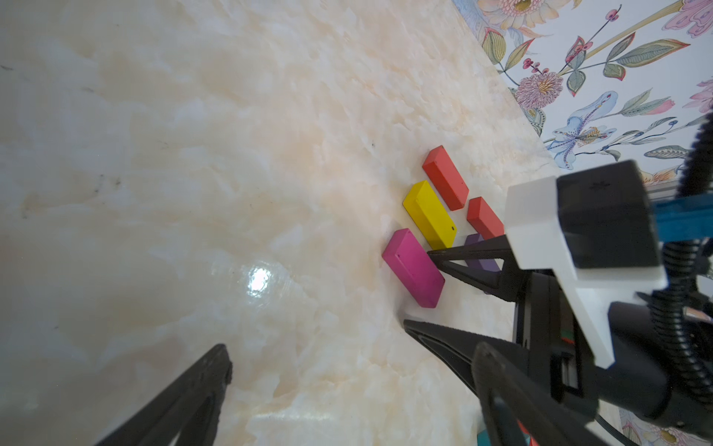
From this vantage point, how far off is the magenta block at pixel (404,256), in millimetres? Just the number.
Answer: 191
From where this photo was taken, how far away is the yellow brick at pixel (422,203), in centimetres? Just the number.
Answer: 22
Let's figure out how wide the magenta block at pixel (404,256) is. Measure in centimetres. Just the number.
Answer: 3
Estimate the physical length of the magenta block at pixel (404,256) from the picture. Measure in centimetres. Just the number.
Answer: 6
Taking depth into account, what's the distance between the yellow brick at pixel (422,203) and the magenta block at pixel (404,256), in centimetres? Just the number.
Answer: 5
